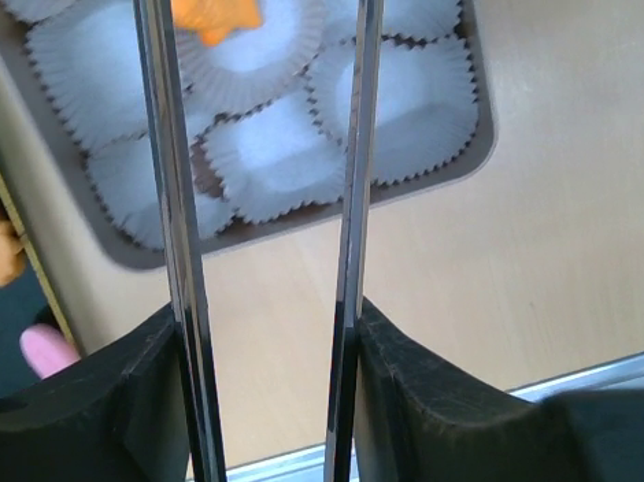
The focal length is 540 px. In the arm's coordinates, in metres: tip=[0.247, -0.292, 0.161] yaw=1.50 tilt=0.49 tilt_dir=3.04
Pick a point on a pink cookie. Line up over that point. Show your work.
Pink cookie: pixel (48, 352)
Where the gripper would land: (278, 181)
Offset right in the image ≈ -0.136 m
Offset up in the image ≈ -0.104 m
Image right, in the arm's axes = (cos(yaw), sin(yaw)) = (cos(1.50), sin(1.50)) = (0.071, 0.997)
Image up, in the arm's axes = (-sin(yaw), cos(yaw)) = (-0.997, 0.071)
Move = offset right · image right + offset up · image up = -0.136 · (0.071, 0.997) + (-0.104) · (-0.997, 0.071) = (0.094, -0.143) m
Goal = tip + move = (0.247, -0.292) + (0.094, -0.143) = (0.341, -0.435) m
Length of the move = √(0.094² + (-0.143)²) = 0.171 m
Lined up before moving (within 0.02 m)? 0.171 ≥ 0.02, so no
